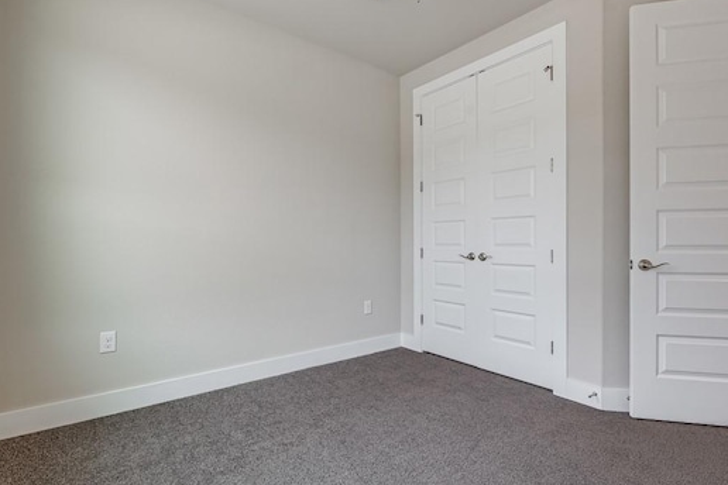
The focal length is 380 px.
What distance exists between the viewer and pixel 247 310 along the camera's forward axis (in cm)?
288

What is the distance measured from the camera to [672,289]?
221cm

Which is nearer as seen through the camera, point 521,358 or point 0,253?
point 0,253

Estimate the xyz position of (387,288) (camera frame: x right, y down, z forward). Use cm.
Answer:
(23, 45, 376)

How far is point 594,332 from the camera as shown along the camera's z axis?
8.02ft

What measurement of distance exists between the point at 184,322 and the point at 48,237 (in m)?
0.90

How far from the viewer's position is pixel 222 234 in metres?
2.77

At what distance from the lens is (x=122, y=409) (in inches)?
92.8

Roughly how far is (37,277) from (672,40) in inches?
152

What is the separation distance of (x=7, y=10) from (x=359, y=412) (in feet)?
9.71

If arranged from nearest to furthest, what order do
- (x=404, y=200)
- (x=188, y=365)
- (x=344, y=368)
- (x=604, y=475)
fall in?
(x=604, y=475)
(x=188, y=365)
(x=344, y=368)
(x=404, y=200)

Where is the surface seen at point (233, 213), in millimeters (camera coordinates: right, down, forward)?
(-953, -208, 2819)

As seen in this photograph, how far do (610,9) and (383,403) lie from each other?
2.87 meters

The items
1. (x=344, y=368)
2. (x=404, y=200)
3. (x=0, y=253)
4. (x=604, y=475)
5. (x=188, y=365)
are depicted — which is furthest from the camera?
(x=404, y=200)

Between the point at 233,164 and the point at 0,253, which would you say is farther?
the point at 233,164

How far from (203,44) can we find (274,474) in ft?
8.87

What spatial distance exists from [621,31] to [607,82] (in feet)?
1.04

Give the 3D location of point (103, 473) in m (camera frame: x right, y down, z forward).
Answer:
(-1.17, 1.04, 1.73)

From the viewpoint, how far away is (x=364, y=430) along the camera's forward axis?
2111 millimetres

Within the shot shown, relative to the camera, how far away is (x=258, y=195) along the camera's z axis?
2946 mm

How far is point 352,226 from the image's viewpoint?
3.51m

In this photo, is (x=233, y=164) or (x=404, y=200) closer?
(x=233, y=164)

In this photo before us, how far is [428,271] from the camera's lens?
3.63m
